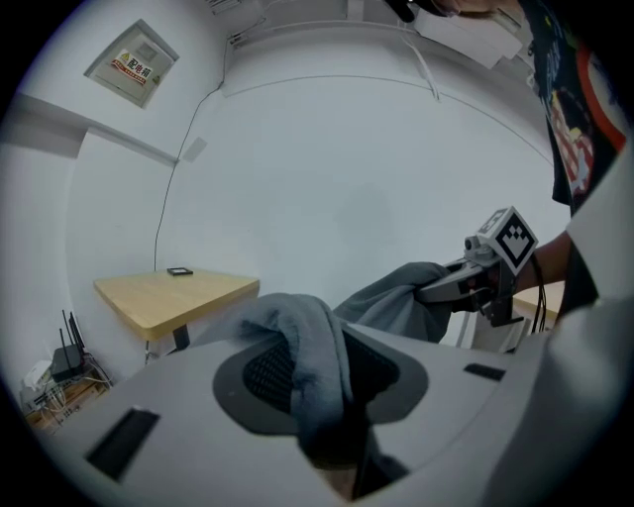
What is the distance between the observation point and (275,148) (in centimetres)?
74.5

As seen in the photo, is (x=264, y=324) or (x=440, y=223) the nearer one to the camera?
(x=264, y=324)

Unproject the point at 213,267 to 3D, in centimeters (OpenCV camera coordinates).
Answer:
(-63.9, 10.1, 81.5)

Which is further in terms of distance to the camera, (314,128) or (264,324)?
(314,128)

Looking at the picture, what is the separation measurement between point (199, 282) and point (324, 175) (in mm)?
799

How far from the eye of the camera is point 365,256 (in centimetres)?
72.0

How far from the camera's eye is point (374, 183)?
2.294ft

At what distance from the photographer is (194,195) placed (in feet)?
2.661

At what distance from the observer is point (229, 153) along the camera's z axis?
0.776m

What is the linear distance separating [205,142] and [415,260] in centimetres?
155.8

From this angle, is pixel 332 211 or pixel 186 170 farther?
pixel 186 170

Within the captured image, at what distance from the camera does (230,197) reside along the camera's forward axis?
0.787 metres

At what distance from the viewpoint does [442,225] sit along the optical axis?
2.189ft

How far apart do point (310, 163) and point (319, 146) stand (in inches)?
4.78

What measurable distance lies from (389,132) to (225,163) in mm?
1016

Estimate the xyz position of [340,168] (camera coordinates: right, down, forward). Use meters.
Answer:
(0.125, -0.435, 0.716)

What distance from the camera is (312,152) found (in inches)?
28.56

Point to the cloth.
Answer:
(307, 355)
